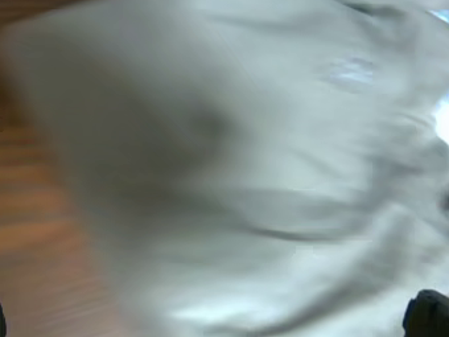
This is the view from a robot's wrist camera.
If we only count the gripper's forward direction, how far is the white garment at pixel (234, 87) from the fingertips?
176 mm
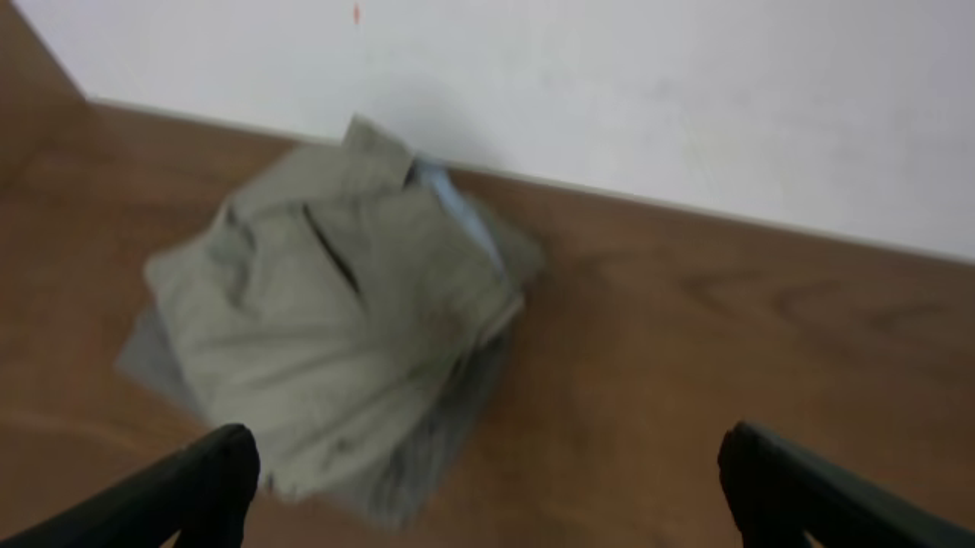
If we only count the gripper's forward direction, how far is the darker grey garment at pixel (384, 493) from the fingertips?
184 mm
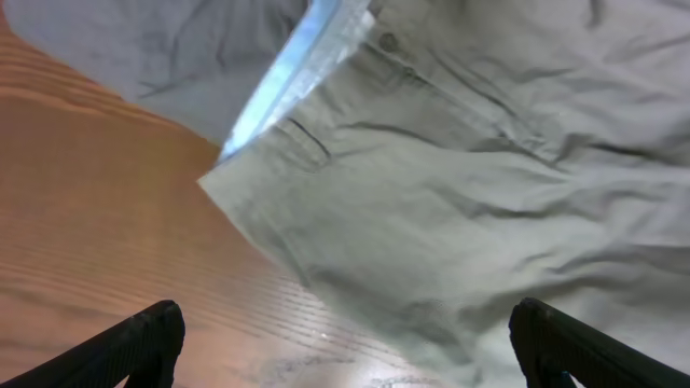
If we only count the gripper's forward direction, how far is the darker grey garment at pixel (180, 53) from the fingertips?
243 mm
